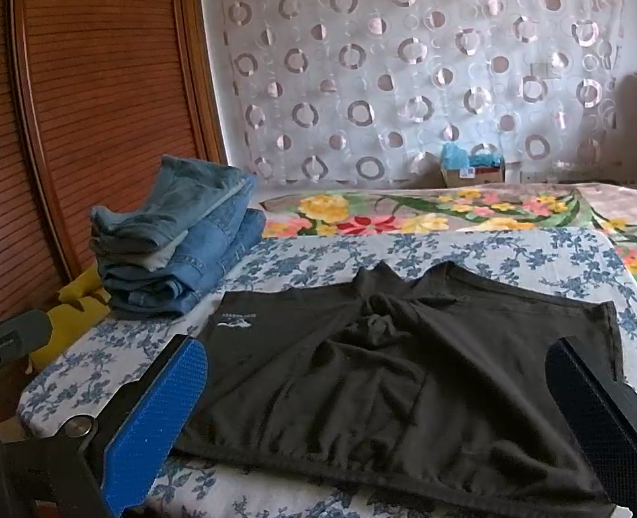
Question: i need the depth for the spot at pixel (x=353, y=94)
Use a full sentence.
Answer: The spot at pixel (x=353, y=94) lies at roughly 1.40 m from the camera.

Question: What's the z-distance of the spot at pixel (x=555, y=373) from the camera? Use a full sentence.
Answer: The camera sees the spot at pixel (x=555, y=373) at a depth of 0.09 m.

Question: which is nearer, the spot at pixel (x=409, y=503) or the spot at pixel (x=297, y=73)
Use a full sentence.
Answer: Comparing the spot at pixel (x=409, y=503) and the spot at pixel (x=297, y=73), the smaller distance from the camera belongs to the spot at pixel (x=409, y=503).

Question: What's the depth of the spot at pixel (x=94, y=298) in this frame? Use a full sentence.
Answer: From the viewpoint of this photo, the spot at pixel (x=94, y=298) is 0.50 m away.

